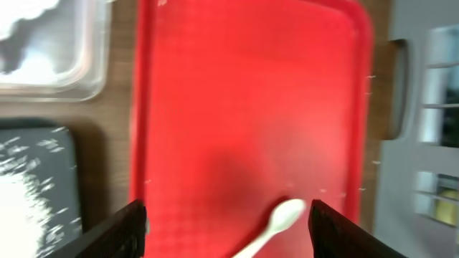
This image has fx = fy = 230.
<question>side-to-side offset of the spoon seen at (280, 219) from fingertips
Use a full sentence.</question>
<answer>Relative to the jaws, the side-to-side position of the spoon seen at (280, 219) is 6.3 cm to the right.</answer>
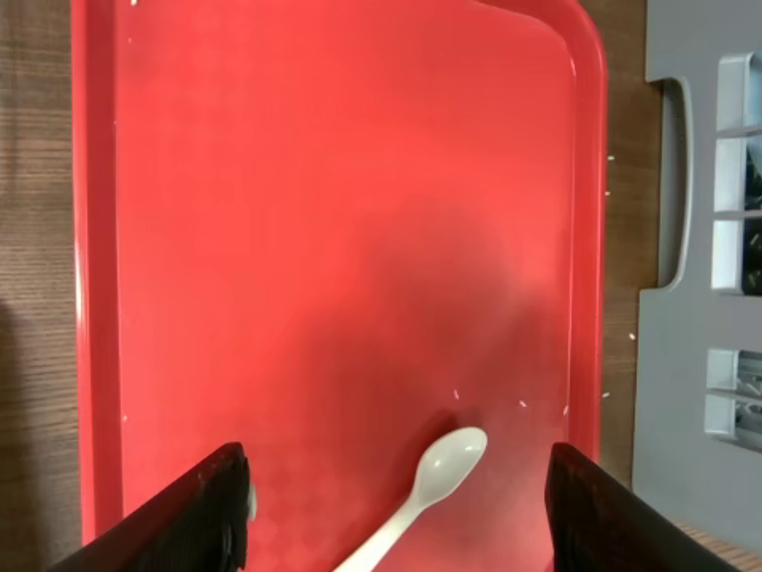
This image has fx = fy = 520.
<question>side-to-side offset of the spoon seen at (426, 493) from fingertips
Use a full sentence.</question>
<answer>Relative to the jaws, the side-to-side position of the spoon seen at (426, 493) is 1.4 cm to the right.</answer>
